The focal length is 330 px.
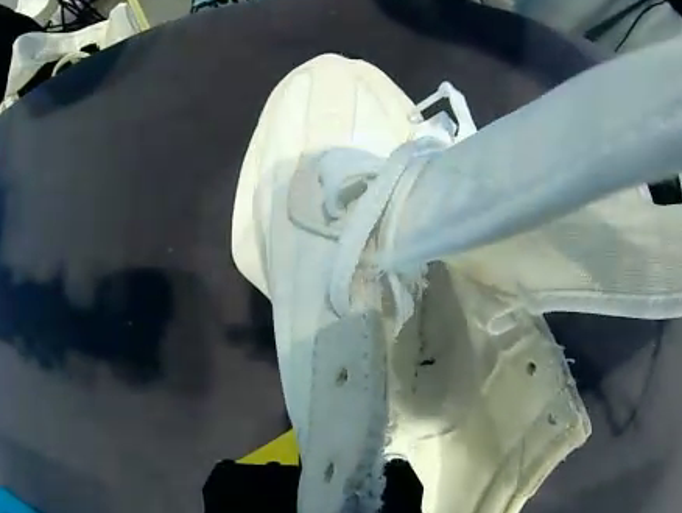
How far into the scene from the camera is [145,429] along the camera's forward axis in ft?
0.76

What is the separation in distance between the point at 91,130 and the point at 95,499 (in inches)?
16.71

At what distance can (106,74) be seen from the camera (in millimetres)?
251

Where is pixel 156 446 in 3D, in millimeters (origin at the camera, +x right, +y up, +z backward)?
(-169, -170, -230)

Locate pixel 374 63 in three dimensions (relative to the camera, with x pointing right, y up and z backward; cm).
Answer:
(3.0, 16.2, -24.1)

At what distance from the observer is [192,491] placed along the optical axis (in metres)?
0.23

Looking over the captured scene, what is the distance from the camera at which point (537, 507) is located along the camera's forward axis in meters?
0.22

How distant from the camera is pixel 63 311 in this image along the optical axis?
0.24 metres

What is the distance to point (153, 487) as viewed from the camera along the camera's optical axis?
22.8 centimetres

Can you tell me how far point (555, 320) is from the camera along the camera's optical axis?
0.23 metres

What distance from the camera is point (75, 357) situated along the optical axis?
0.24 metres

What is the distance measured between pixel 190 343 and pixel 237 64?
241 mm

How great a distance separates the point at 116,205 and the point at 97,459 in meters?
0.27

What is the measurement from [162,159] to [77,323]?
0.18 metres

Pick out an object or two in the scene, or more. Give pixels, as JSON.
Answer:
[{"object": "tongue", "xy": [567, 155]}]
